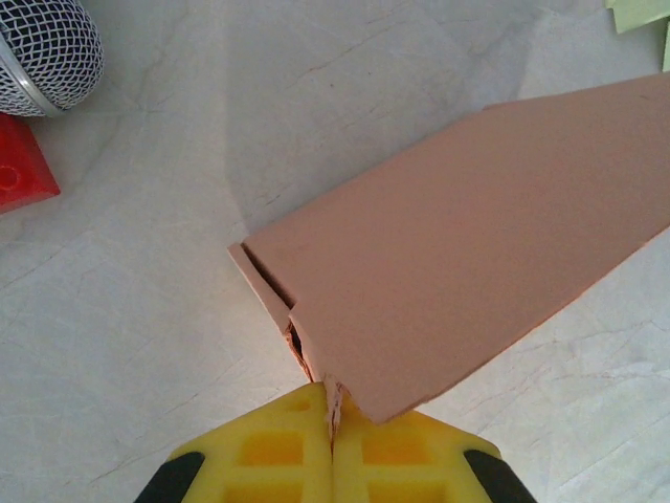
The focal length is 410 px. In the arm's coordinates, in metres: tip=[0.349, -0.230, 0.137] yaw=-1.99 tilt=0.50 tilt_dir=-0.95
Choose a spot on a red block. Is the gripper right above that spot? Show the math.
Red block: pixel (19, 173)
Spot straight below the gripper: (267, 317)
Offset right in the image ≈ -0.097 m
Offset up in the image ≈ 0.065 m
Image right, in the arm's axes = (cos(yaw), sin(yaw)) = (cos(-1.99), sin(-1.99)) = (-0.407, -0.913)
Image up, in the arm's axes = (-sin(yaw), cos(yaw)) = (0.913, -0.407)
Move = offset right * image right + offset up * image up = -0.097 * (-0.407, -0.913) + 0.065 * (0.913, -0.407) = (0.099, 0.062) m
Goal = tip + move = (0.349, -0.230) + (0.099, 0.062) = (0.448, -0.168) m
Length of the move = sqrt(0.099^2 + 0.062^2) = 0.117 m
Lined up (within 0.02 m)? 0.117 >= 0.02, so no
